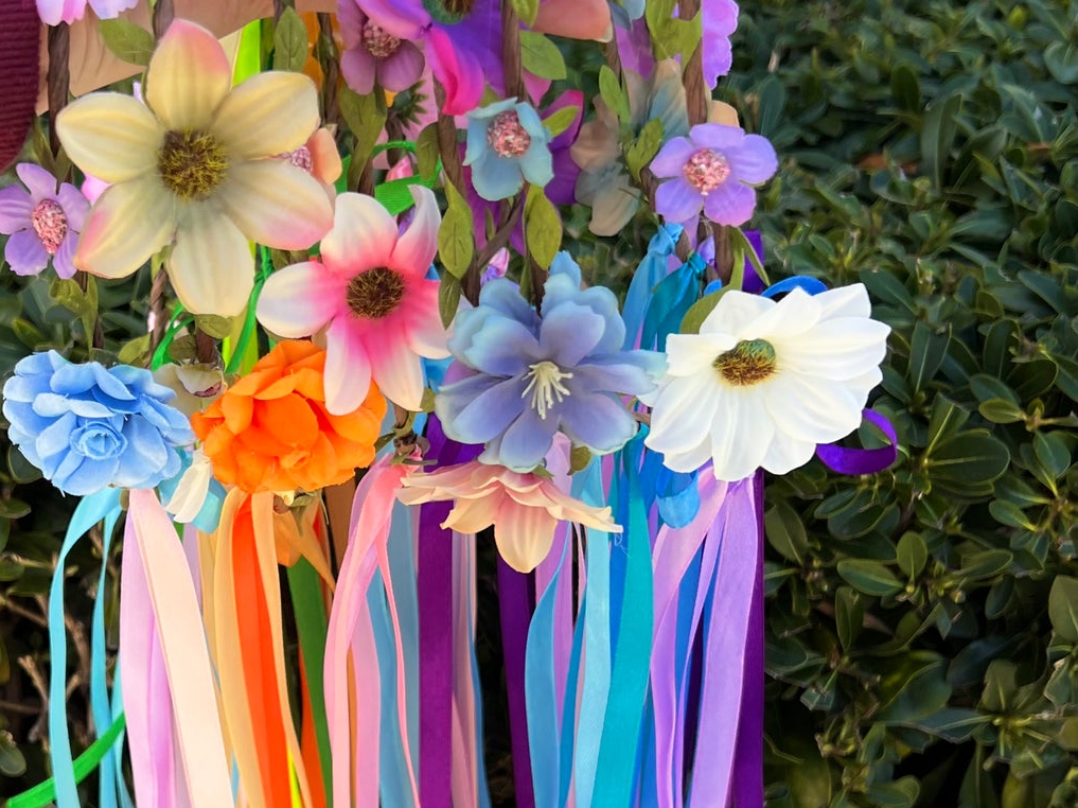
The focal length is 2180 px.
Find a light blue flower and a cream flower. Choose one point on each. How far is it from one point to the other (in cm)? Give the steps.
Light blue flower: at (544, 371), depth ~ 58.5 cm
Cream flower: at (196, 169), depth ~ 57.6 cm
Gap in the image plane ~ 10.7 cm
Depth gap = 58.5 - 57.6 = 0.9 cm
Distance = sqrt(gap in the image plane**2 + depth gap**2) = sqrt(10.7**2 + 0.9**2) = 10.7 cm
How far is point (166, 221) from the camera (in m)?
0.58
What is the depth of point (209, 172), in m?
0.58
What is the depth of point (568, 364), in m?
0.58
